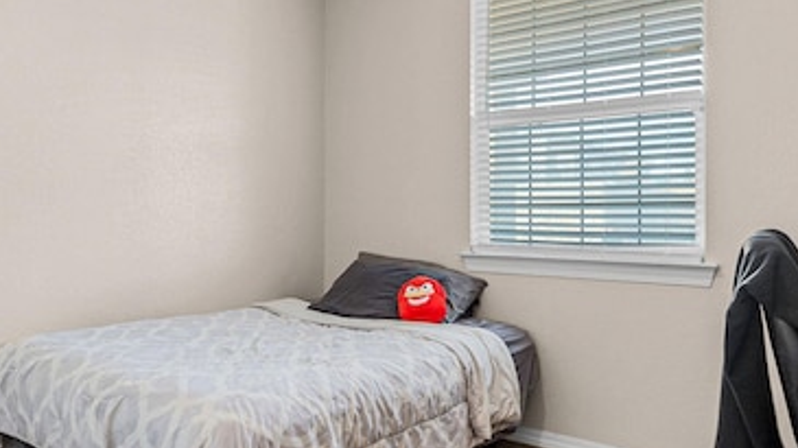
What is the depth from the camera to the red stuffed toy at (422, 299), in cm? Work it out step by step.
Edge pixels: (396, 299), (448, 299)
Real span across the view ≈ 24.3 cm
Span in the image = 448 − 396 = 52 px
Focal length ≈ 660 px
Distance from the camera = focal length × real span / span in the image = 660 × 24.3 / 52 = 308.4 cm
